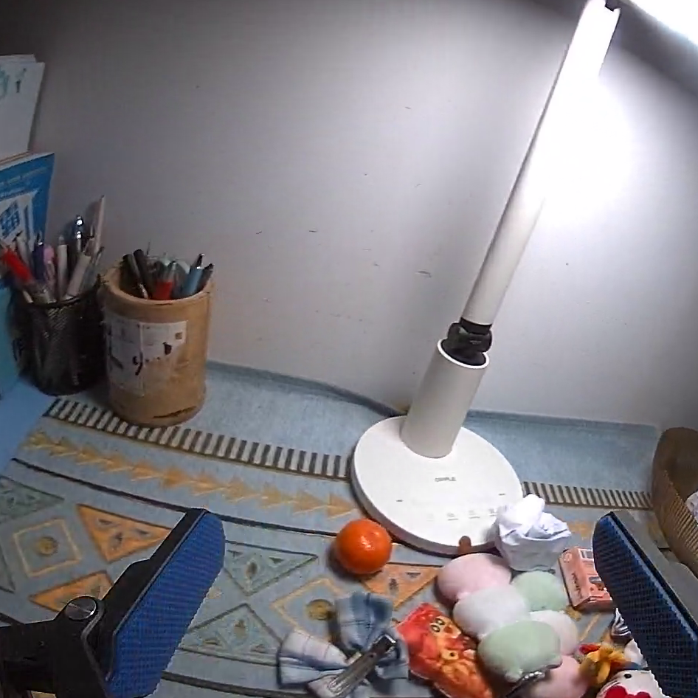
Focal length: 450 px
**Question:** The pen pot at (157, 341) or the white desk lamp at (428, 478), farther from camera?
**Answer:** the white desk lamp

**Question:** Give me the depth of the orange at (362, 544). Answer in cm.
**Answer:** about 29.3 centimeters

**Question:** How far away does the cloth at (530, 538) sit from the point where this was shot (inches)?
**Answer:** about 11.7 inches

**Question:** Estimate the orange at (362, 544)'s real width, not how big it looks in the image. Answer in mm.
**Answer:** about 39 millimeters

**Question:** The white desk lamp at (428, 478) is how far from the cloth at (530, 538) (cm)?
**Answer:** about 11.5 centimeters

